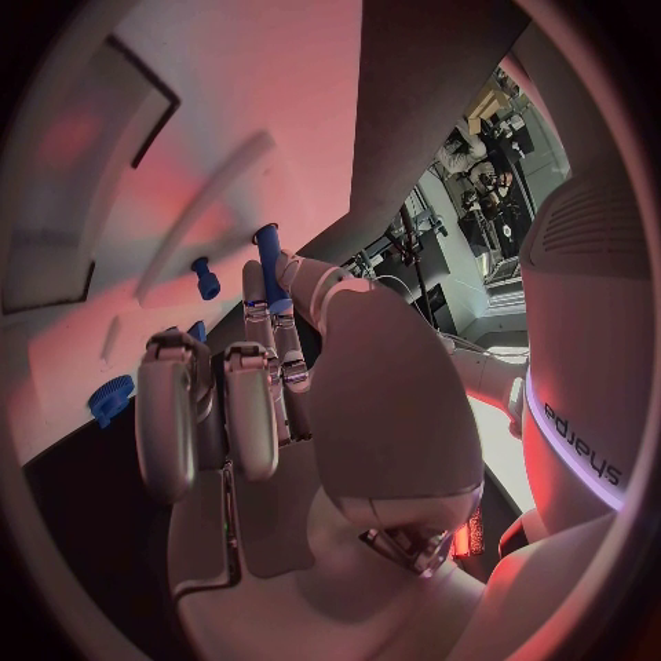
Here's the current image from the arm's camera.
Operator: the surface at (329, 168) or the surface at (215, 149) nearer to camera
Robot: surface at (215, 149)
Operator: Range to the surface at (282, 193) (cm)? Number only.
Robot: 10.3
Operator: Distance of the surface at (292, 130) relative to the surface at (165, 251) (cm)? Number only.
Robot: 7.9
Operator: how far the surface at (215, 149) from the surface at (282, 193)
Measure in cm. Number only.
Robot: 5.5
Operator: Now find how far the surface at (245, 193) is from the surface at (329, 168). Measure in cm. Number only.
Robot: 6.6
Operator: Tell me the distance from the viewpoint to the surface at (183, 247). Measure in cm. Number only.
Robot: 7.7
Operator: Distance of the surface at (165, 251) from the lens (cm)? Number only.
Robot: 7.1
